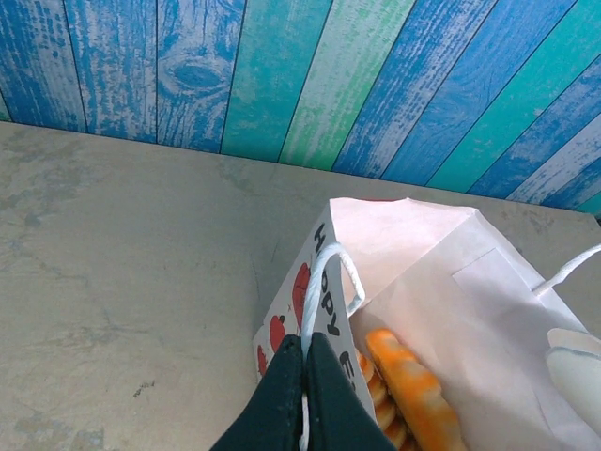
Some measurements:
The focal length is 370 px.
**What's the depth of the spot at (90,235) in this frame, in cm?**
Around 43.2 cm.

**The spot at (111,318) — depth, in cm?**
That's 38.8 cm.

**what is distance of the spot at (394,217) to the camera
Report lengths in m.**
It's 0.245 m away.

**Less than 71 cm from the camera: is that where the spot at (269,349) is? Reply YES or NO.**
YES

